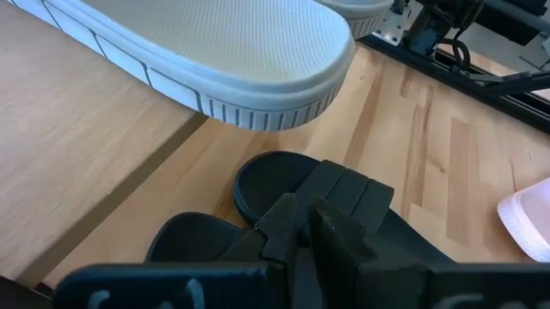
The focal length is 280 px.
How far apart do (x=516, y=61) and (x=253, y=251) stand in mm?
809

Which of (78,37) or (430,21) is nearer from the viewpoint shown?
(78,37)

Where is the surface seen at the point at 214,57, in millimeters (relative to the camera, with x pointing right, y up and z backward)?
(-25, 40, -110)

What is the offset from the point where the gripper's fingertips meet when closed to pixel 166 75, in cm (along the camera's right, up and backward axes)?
(-5.6, 5.3, -0.5)

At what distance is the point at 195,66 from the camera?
10.6cm

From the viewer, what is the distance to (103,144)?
0.104m

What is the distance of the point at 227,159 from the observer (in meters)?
0.287

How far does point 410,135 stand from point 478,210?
121 millimetres

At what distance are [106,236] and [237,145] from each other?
0.145 meters

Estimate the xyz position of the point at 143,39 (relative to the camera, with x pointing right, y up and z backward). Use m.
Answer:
(-0.052, 0.046, -0.108)

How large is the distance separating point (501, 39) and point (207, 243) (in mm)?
833

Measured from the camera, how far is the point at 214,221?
0.217 meters

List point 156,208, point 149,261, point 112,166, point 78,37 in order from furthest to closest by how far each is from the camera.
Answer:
point 156,208
point 149,261
point 78,37
point 112,166

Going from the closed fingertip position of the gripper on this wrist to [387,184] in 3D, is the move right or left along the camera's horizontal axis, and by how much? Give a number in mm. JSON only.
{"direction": "right", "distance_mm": 116}

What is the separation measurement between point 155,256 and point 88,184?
0.380 feet

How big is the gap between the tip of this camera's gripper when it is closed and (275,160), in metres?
0.164

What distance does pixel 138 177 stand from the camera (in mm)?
107

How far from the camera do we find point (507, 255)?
0.298 meters

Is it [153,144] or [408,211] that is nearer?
[153,144]

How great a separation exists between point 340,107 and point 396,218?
0.175 meters

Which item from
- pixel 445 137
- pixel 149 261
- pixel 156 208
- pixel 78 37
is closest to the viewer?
pixel 78 37

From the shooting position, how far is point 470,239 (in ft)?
0.983

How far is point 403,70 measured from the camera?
47.5 centimetres

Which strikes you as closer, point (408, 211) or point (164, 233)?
point (164, 233)

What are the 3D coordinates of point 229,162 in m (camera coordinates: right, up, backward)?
(-0.048, -0.006, -0.285)

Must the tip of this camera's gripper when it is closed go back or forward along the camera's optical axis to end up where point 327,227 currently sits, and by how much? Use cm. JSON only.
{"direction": "back", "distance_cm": 3.4}

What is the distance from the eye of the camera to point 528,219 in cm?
29.0
